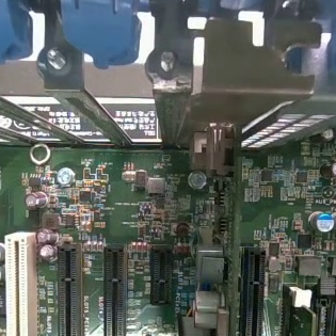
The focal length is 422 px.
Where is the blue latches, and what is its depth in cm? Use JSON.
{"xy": [99, 6], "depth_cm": 6.4}
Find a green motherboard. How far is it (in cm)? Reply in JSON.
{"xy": [132, 210], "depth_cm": 18.9}
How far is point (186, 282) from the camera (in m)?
0.191
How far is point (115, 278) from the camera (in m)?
0.189
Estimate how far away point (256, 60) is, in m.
0.069
